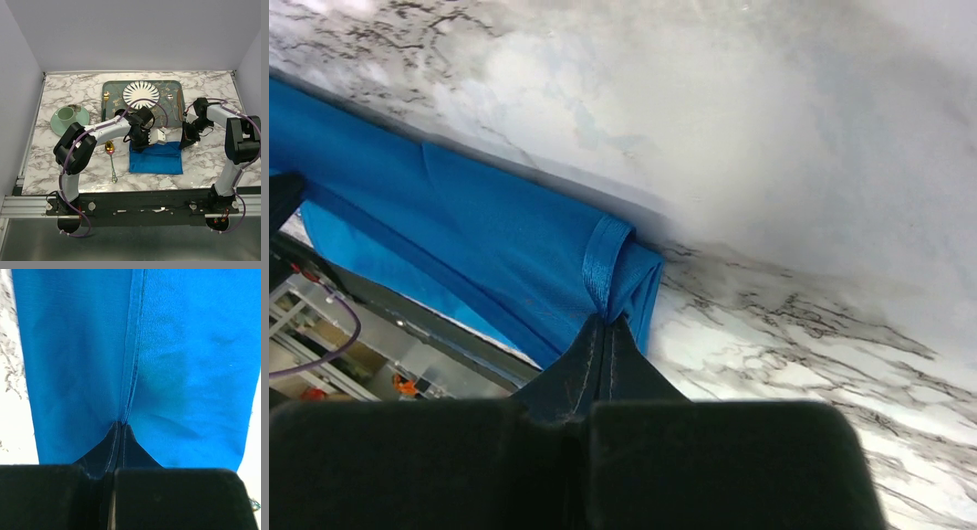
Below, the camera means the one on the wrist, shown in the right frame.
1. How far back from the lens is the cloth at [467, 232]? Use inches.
roughly 6.4 in
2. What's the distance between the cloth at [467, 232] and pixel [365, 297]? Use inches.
roughly 16.1 in
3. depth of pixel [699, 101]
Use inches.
roughly 3.6 in
